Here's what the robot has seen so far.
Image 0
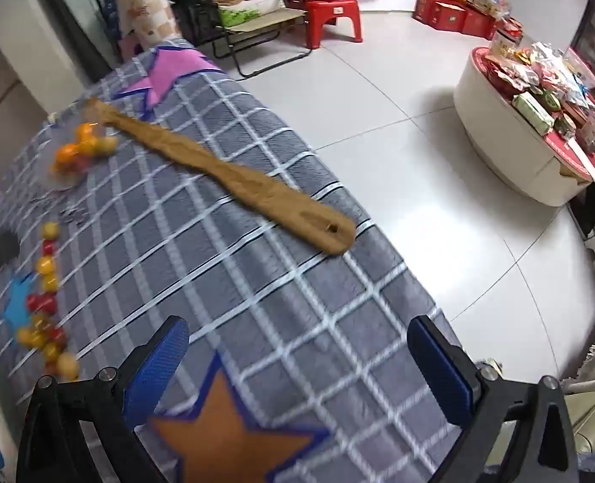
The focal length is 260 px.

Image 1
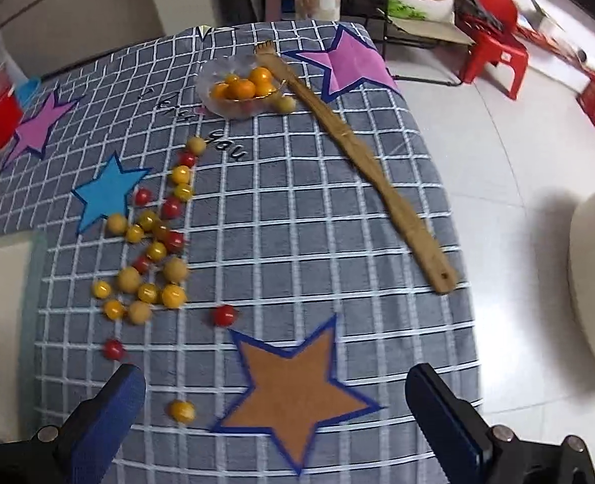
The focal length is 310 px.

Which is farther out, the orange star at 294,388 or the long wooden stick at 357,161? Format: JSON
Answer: {"value": "long wooden stick"}
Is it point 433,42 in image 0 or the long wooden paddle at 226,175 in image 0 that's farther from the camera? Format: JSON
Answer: {"value": "point 433,42 in image 0"}
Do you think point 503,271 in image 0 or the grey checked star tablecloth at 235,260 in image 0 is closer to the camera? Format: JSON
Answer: {"value": "grey checked star tablecloth at 235,260 in image 0"}
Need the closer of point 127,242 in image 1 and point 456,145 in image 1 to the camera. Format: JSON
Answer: {"value": "point 127,242 in image 1"}
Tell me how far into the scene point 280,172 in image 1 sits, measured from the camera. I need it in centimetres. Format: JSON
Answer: {"value_cm": 36.3}
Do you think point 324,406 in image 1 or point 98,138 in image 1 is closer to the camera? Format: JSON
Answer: {"value": "point 324,406 in image 1"}
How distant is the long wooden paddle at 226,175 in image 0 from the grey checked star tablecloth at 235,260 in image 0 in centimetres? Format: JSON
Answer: {"value_cm": 8.0}
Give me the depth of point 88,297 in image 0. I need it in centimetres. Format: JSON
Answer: {"value_cm": 18.5}
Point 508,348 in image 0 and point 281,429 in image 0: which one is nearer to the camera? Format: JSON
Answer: {"value": "point 281,429 in image 0"}
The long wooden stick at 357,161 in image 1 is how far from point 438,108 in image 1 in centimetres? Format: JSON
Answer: {"value_cm": 117.3}
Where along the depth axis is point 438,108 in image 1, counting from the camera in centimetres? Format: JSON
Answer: {"value_cm": 124.4}
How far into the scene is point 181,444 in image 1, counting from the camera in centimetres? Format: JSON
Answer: {"value_cm": 24.1}
